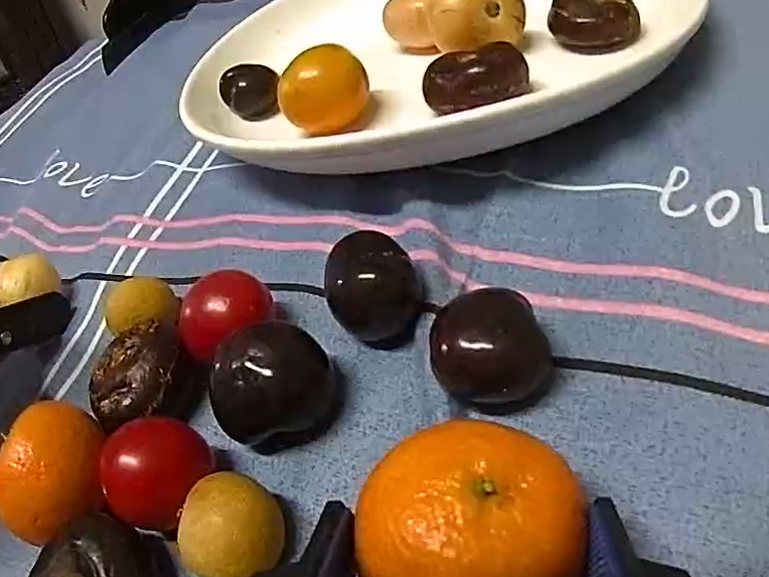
Estimate the width of the dark fruit at column 370, row 281: is it above 4 cm?
=> no
Compared with the dark fruit at column 370, row 281, which side is the red tomato at column 153, row 458 on in the image, left or right?
=> left
Could you work out how the white oval plate at column 337, row 8 must move to reach the dark fruit at column 370, row 281, in terms of the camera's left/right, up/down and forward/back?
=> 5.6 cm to the right, 19.4 cm down, 16.5 cm back
From the camera's point of view, does the red tomato at column 153, row 458 need to move closer or farther to get to the white oval plate at column 337, row 8?
=> farther
Up or down: where is the red tomato at column 153, row 458 in the image relative to the white oval plate at column 337, row 8?
=> down
